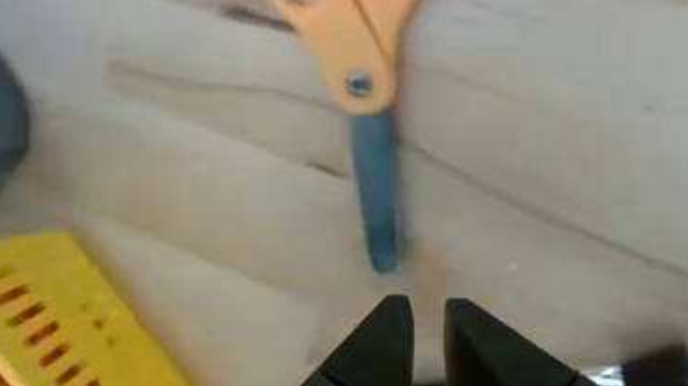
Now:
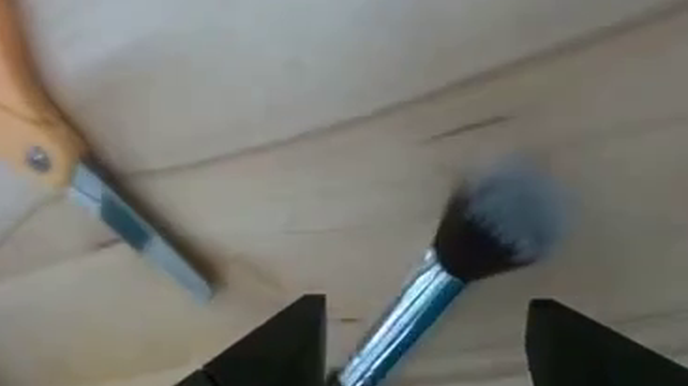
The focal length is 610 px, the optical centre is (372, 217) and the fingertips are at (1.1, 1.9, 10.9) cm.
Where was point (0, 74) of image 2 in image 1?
[399, 4]
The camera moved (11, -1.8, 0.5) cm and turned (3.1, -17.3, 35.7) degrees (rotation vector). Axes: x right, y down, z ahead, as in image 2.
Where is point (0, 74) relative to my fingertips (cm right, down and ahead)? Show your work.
Match in image 1: (399, 4)
Lens distortion: small
Without the rotation = (399, 4) rotated by (-3.1, 17.3, -35.7) degrees = (452, 2)
Shift in x = 452 - 0 = 452 px
Pixels from centre = 452 - 372 = 80 px
Depth = (focal length · move right - pixels from centre · move ahead) / shift = (610 · 11 - 80 · 0.5) / 452 = (6710 - 40) / 452 = 6670 / 452 = 14.8 cm
Right of the camera = (x - centre x) · depth / focal length = (0 - 372) · 14.8 / 610 = -9.0 cm
Down from the camera = (y - centre y) · depth / focal length = (74 - 217) · 14.8 / 610 = -3.5 cm
Offset = (right, down, depth) - fingertips = (-9.0, -3.5, 14.8) - (1.1, 1.9, 10.9) = (-10.1, -5.4, 3.9) cm
Between the fingers? no
